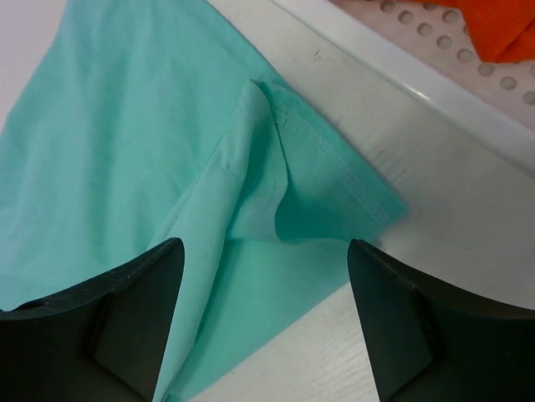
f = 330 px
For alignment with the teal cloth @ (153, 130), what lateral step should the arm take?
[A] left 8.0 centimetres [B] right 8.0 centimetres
A
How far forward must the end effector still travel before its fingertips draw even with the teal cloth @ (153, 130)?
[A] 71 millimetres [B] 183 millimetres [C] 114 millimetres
C
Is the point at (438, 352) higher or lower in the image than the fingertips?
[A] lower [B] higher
A
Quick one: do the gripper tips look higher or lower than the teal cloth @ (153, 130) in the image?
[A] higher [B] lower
B
